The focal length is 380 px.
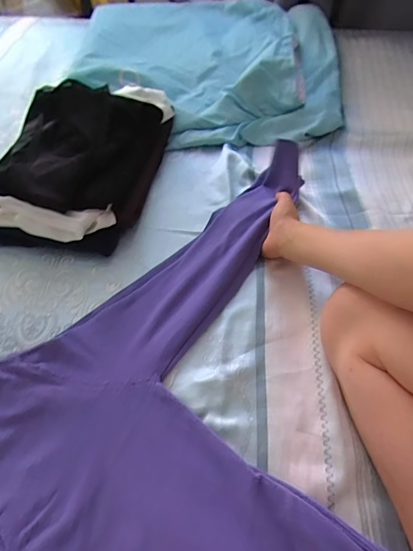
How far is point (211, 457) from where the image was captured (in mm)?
401

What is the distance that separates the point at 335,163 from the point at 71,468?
2.044 ft

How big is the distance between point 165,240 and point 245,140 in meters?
0.275

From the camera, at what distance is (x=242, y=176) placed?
0.661 m

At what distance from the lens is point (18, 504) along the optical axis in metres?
0.397

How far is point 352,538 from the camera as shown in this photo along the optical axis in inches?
13.92

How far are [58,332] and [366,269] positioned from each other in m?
0.398

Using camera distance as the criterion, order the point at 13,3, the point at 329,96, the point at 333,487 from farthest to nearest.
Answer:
the point at 13,3, the point at 329,96, the point at 333,487

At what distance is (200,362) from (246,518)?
0.593 ft

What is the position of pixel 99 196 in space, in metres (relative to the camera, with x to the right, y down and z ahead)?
(-0.163, -0.120, 0.585)

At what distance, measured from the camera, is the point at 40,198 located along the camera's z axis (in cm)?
56.1

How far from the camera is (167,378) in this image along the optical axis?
47.2 centimetres

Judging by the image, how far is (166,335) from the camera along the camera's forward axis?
0.497m

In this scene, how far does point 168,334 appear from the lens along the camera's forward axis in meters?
0.498

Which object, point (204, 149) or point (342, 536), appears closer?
point (342, 536)

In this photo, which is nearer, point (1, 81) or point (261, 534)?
point (261, 534)

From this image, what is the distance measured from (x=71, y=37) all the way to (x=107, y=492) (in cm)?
105.5

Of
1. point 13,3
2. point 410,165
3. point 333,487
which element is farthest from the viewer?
point 13,3

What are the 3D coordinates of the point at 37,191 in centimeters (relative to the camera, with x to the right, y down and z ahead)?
(-24.5, -12.2, 56.1)

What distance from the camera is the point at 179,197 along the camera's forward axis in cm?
65.7

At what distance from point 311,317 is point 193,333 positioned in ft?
0.530

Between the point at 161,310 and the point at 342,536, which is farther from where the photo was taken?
the point at 161,310

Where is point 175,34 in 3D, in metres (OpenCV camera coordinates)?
(-0.072, -0.562, 0.900)
